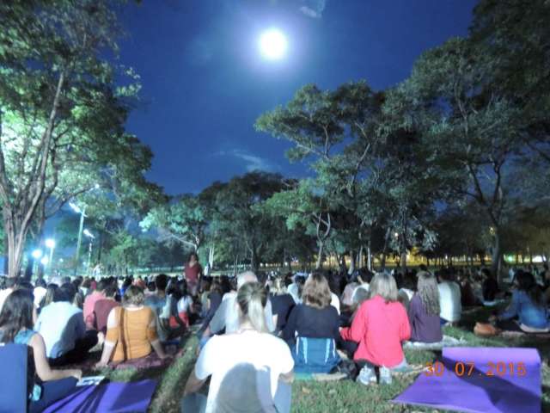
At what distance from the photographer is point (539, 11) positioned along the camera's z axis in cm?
670

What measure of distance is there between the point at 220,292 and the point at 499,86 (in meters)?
12.4

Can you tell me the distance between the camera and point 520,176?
19.7m

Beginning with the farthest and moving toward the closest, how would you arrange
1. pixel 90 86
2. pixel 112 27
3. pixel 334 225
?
pixel 334 225, pixel 90 86, pixel 112 27

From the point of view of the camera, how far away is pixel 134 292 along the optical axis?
5504mm

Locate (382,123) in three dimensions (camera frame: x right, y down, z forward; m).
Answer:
(5.43, -4.17, 18.97)

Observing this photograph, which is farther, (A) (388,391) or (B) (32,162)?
(B) (32,162)

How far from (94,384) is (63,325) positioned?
1412 millimetres

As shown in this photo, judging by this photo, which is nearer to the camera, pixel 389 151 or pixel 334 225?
pixel 389 151

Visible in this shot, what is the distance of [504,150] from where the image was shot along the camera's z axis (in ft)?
51.0

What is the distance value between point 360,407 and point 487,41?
32.6 ft

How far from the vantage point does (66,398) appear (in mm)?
4125

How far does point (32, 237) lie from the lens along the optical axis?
1138 inches

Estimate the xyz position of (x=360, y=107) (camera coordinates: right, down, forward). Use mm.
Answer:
(4449, -5120, 19609)

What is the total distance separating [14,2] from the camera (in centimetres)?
491

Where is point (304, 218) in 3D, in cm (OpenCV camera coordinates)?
(171, 72, 2173)

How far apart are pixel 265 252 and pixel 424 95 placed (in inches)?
1044

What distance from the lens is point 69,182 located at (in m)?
16.4

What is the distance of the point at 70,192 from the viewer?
17.1m

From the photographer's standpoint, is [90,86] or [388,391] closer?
[388,391]

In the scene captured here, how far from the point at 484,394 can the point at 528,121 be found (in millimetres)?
12009

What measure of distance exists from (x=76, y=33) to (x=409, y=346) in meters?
10.9

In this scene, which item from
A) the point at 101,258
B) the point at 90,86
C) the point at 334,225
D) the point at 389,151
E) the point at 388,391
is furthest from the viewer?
the point at 101,258
